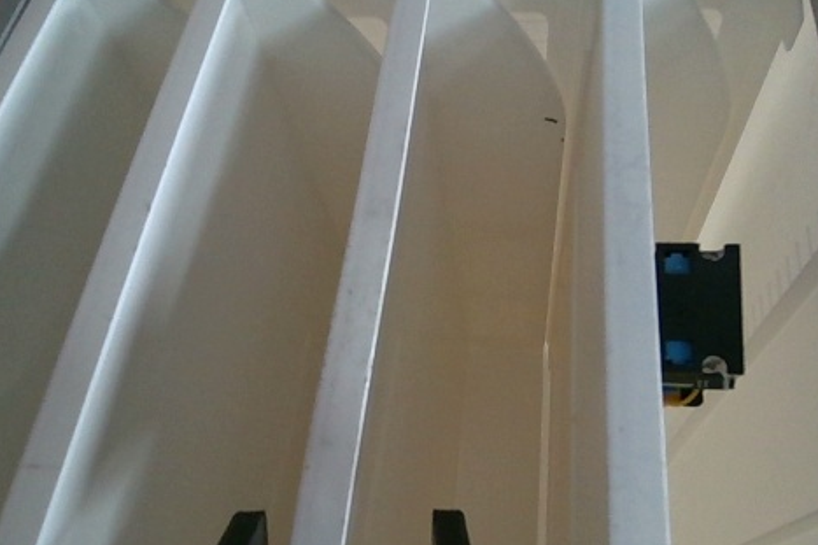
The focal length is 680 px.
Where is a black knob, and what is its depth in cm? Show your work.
Pixel: (701, 314)
Edges: (697, 243), (704, 390)
Size in pixels = sqrt((704 - 697)^2 + (390 - 243)^2) = 147 px
Real size: about 3.6 cm
Depth = focal length * real size / size in pixels = 680 * 3.6 / 147 = 16.7 cm
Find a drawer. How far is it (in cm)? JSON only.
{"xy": [354, 388], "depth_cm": 16.2}
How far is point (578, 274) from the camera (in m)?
0.18
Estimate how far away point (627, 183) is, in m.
0.17
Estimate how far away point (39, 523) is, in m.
0.15
